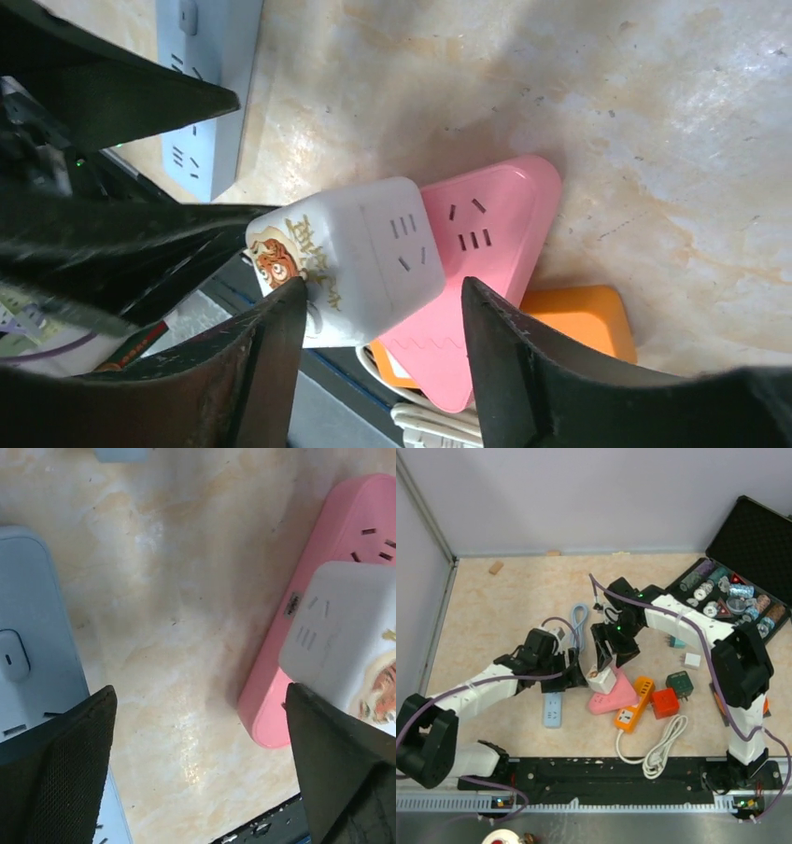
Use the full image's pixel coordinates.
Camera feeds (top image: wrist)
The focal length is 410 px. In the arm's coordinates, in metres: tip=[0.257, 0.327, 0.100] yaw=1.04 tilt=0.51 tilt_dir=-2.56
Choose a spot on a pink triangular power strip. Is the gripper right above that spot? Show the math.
Pink triangular power strip: pixel (486, 243)
Spot straight below the gripper: (385, 282)
Gap right in the image ≈ 0.026 m
Gap up in the image ≈ -0.005 m (measured parallel to the ground, though from here the point appears above the landing spot)
Image right, in the arm's axes = (cos(yaw), sin(yaw)) = (cos(1.04), sin(1.04)) = (0.506, 0.862)
Image up, in the arm's axes = (-sin(yaw), cos(yaw)) = (-0.862, 0.506)
Move = gap right × image right + gap up × image up = 0.026 × (0.506, 0.862) + (-0.005) × (-0.862, 0.506) = (0.017, 0.020) m
Goal = tip + move = (0.257, 0.327) + (0.017, 0.020) = (0.274, 0.347) m
Distance to move = √(0.017² + 0.020²) = 0.026 m
Lined up (within 0.02 m)? 0.026 ≥ 0.02, so no
